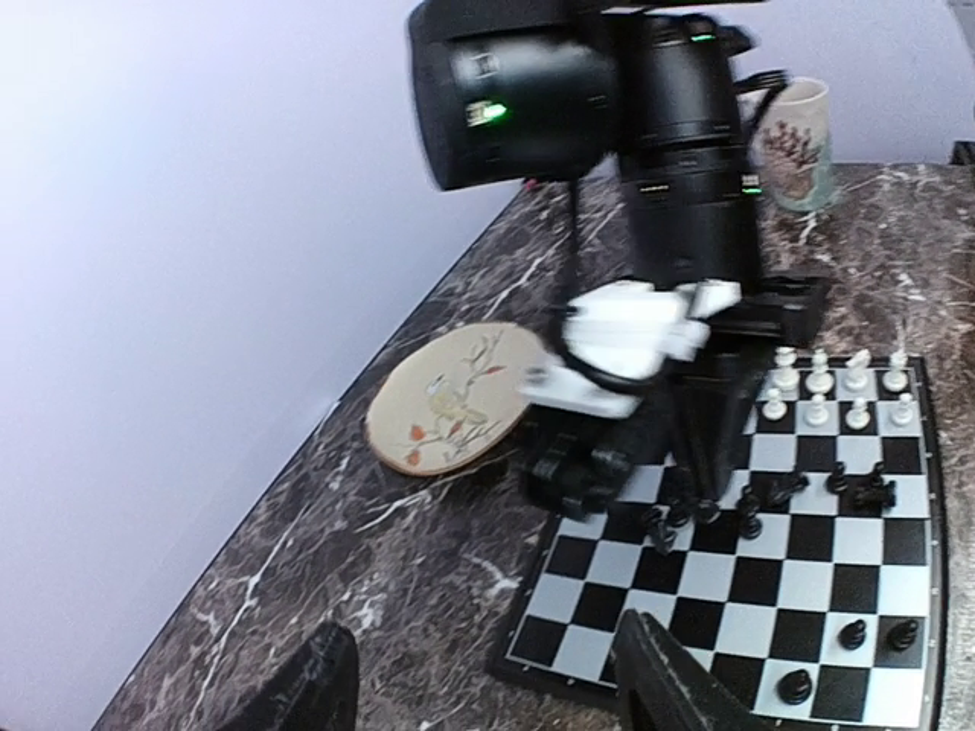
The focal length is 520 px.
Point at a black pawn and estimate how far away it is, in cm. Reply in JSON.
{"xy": [794, 689], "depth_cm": 20.3}
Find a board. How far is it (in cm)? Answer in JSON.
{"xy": [759, 608], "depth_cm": 25.2}
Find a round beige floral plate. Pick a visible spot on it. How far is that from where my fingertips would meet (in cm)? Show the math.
Where the fingertips would meet: pixel (487, 644), depth ≈ 9.2 cm
Round beige floral plate: pixel (448, 402), depth ≈ 52.9 cm
Forward = object depth - fingertip depth = 52.9 - 9.2 = 43.7 cm
Right of the fingertips ≈ -2.9 cm
Down from the fingertips ≈ -1.8 cm
Straight-line distance = √(forward² + right² + down²) = √(43.7² + (-2.9)² + (-1.8)²) = 43.8 cm
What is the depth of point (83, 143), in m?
0.396
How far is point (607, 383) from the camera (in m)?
0.141
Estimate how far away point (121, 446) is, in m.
0.465
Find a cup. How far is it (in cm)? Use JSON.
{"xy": [794, 143], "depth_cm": 45.1}
